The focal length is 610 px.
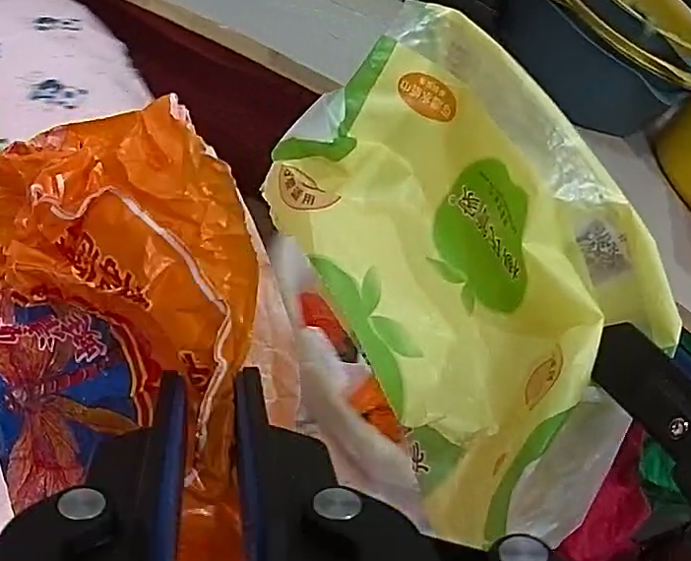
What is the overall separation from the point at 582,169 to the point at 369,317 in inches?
3.04

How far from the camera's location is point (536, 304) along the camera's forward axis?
0.543 feet

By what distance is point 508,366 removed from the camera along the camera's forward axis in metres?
0.168

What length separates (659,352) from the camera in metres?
0.150

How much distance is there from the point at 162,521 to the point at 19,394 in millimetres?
64

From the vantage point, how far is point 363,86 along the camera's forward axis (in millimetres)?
182

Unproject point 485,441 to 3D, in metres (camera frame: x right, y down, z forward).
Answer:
(0.041, 0.045, 0.166)

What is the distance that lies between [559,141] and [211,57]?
1.260 feet

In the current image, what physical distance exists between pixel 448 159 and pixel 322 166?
3.9 centimetres

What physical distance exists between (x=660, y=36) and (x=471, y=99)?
393 millimetres

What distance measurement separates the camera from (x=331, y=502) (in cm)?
7.9

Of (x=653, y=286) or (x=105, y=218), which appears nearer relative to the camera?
(x=105, y=218)

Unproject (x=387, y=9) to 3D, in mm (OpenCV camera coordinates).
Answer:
(50, -261, 551)

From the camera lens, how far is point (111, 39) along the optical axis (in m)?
0.418

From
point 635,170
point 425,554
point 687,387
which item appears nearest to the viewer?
point 425,554

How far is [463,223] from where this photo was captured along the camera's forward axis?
179 millimetres

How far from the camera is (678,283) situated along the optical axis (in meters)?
0.476

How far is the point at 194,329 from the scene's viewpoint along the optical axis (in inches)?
4.46

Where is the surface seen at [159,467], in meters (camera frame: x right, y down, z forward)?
(-0.026, 0.028, 0.084)

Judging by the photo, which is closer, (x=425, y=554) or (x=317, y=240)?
(x=425, y=554)

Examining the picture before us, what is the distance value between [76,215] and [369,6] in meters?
0.494

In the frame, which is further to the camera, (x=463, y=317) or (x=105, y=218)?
(x=463, y=317)

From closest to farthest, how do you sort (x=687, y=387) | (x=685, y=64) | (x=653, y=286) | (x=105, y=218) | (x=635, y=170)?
(x=105, y=218)
(x=687, y=387)
(x=653, y=286)
(x=685, y=64)
(x=635, y=170)
